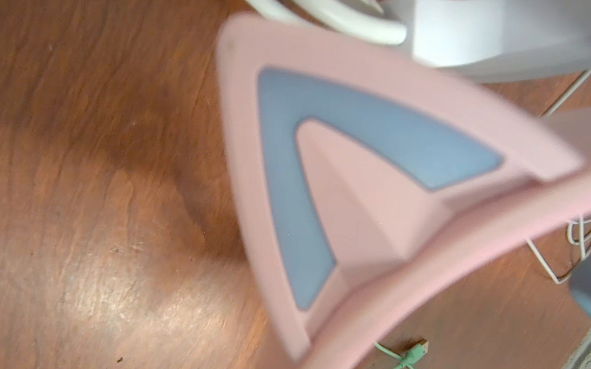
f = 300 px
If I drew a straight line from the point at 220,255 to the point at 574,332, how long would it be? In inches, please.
27.6 in

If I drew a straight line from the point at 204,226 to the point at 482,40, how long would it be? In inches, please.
4.9 in

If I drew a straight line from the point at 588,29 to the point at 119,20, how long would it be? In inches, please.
5.8 in

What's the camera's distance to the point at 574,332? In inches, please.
21.9 in

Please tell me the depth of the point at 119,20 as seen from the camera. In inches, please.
4.1 in

